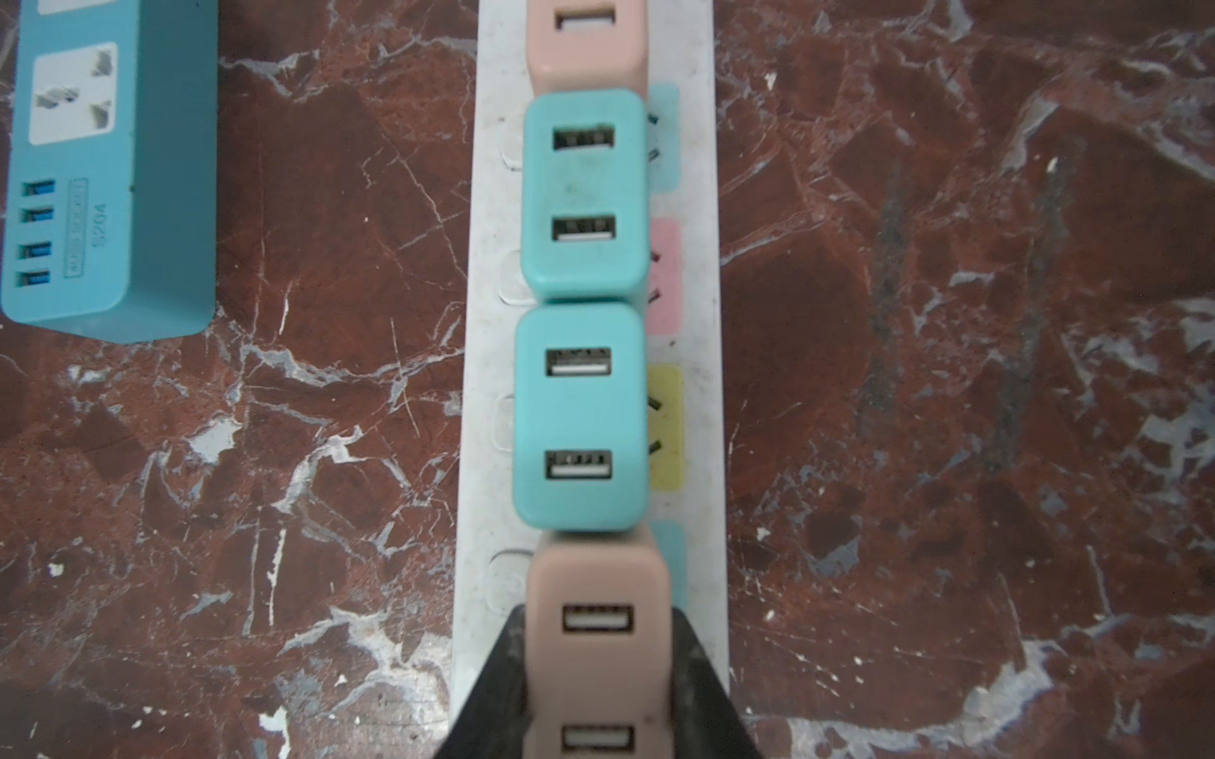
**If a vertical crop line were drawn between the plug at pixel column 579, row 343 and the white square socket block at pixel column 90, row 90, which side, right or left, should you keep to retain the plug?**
Right.

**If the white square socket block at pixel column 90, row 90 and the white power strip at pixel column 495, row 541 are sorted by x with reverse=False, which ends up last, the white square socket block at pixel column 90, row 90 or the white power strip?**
The white power strip.

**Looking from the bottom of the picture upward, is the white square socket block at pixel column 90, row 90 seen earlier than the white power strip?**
No.

